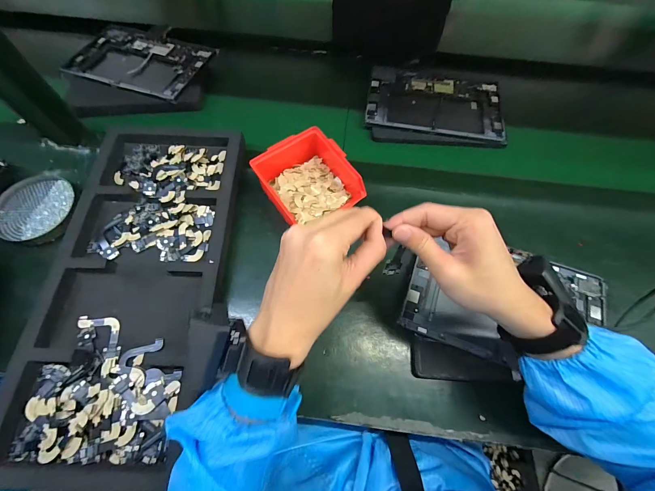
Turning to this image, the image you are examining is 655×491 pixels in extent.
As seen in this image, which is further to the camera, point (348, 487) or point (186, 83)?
point (186, 83)

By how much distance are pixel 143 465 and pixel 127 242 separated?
0.28 meters

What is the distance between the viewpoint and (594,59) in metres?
1.05

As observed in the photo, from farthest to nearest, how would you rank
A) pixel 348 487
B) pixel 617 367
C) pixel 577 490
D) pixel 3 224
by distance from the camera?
pixel 577 490
pixel 3 224
pixel 348 487
pixel 617 367

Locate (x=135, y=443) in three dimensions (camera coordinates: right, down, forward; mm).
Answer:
(-214, 221, 323)

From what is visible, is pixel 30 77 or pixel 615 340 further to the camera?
pixel 30 77

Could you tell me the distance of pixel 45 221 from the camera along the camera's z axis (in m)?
0.43

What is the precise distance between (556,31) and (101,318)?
163.1 cm

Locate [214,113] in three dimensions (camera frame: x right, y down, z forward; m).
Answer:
(-0.232, -0.273, 0.596)

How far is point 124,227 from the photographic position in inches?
16.86

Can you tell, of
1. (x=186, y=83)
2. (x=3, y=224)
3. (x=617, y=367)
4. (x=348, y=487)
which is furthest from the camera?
(x=186, y=83)

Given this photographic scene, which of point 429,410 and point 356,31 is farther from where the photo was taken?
point 356,31

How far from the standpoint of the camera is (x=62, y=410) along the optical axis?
1.069 feet

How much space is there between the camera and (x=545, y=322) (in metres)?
0.24

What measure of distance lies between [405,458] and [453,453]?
0.386 feet

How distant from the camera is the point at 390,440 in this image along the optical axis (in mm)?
414

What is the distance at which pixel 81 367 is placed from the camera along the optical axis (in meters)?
0.35

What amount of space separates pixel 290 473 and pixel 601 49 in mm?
1534

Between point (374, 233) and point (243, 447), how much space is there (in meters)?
0.20

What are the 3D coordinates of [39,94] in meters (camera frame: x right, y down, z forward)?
(-0.422, -0.221, 0.424)

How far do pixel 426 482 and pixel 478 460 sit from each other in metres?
0.17

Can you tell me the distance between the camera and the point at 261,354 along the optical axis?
0.23m

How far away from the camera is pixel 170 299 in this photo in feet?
1.25
